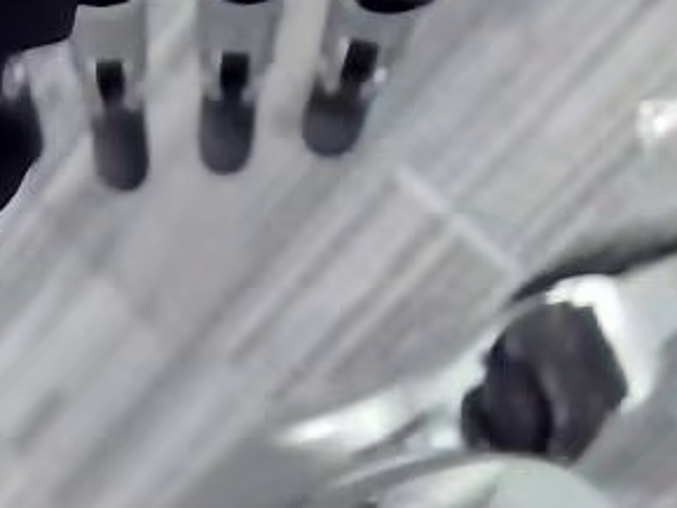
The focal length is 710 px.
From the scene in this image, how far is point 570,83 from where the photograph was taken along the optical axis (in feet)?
1.745

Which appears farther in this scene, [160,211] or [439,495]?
[160,211]

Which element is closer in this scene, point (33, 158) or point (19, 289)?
point (33, 158)

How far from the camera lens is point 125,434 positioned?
2.096 feet

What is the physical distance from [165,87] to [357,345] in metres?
0.288

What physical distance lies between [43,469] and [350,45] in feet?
2.146

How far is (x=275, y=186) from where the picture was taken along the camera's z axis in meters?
0.597

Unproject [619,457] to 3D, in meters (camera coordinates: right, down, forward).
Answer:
(0.199, 0.147, 0.533)

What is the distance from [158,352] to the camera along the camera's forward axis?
0.628 metres

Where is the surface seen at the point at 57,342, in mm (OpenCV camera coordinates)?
(-276, 87, 659)

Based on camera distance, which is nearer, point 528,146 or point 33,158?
point 33,158

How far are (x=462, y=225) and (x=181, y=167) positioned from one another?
0.827 feet

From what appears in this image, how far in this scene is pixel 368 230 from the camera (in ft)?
1.882

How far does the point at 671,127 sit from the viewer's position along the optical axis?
1.697 ft

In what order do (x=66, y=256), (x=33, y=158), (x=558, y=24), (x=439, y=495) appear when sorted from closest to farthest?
(x=33, y=158)
(x=439, y=495)
(x=558, y=24)
(x=66, y=256)

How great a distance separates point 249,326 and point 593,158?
0.973ft

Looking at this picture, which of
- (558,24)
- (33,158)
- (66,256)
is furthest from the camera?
(66,256)

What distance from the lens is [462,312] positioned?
556 mm

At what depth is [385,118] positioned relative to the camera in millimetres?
569

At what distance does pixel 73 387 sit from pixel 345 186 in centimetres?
33.0

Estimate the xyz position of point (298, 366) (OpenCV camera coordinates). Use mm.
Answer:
(-35, 95, 592)

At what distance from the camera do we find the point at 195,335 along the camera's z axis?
618 mm
